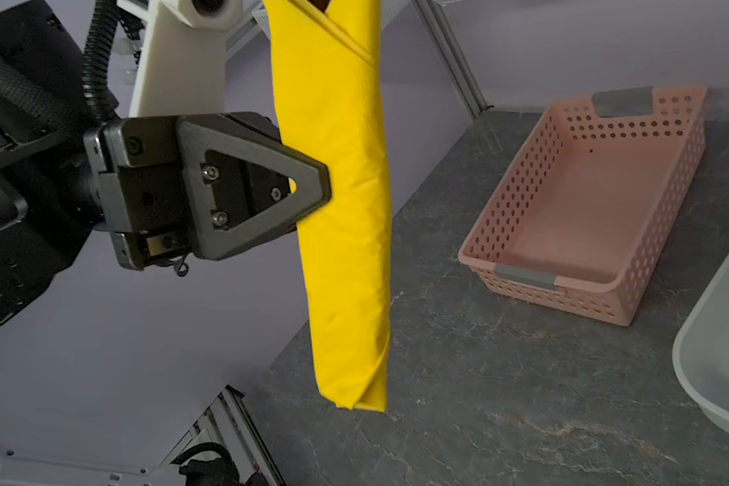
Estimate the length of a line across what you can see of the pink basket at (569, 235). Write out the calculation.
Physical size: about 29.7 cm
Edge pixels: (538, 303), (628, 90)
Size in the image = sqrt((628 - 538)^2 + (303 - 90)^2) = 231 px
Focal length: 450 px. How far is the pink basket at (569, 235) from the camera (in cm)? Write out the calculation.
Depth = focal length * physical size / size in the image = 450 * 29.7 / 231 = 57.9 cm
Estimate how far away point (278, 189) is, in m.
0.239
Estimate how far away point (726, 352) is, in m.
0.415
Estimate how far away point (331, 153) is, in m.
0.191
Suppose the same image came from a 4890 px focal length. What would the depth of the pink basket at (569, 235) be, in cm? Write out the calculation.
Depth = focal length * physical size / size in the image = 4890 * 29.7 / 231 = 628.7 cm
